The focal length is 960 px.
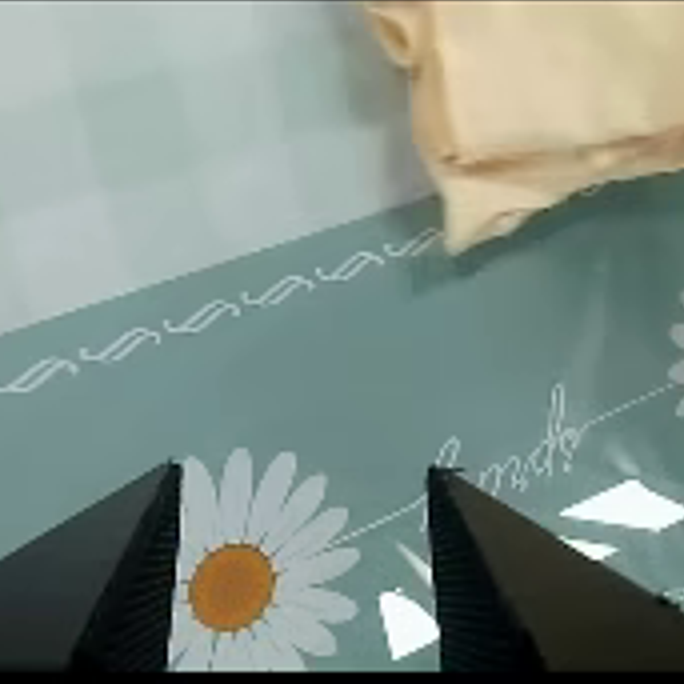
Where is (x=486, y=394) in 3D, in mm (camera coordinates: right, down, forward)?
(66, 24, 444)

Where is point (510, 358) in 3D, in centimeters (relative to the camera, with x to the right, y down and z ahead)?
(7.8, 0.7, 44.8)

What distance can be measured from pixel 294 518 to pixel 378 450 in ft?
0.156

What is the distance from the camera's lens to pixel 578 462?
47.3cm

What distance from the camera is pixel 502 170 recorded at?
0.394 meters

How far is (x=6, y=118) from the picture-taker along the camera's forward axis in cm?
34.0

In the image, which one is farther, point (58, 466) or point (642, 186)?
point (642, 186)

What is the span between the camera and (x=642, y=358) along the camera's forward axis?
1.588 feet

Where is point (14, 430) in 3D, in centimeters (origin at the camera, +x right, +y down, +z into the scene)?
(-12.1, 3.3, 35.1)

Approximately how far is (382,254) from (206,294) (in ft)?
0.264

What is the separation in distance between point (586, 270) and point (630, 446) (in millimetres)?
94

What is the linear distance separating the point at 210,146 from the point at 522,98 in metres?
0.123

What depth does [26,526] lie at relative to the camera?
357 millimetres

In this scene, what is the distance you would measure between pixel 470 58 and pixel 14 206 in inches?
7.09

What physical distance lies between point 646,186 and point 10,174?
0.981 ft

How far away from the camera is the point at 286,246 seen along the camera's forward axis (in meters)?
0.393

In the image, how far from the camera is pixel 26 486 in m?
0.355

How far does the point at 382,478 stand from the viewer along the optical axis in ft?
1.391

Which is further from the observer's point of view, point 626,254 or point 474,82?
point 626,254

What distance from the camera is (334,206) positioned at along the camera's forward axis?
0.401 m

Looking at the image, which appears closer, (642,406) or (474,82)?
(474,82)
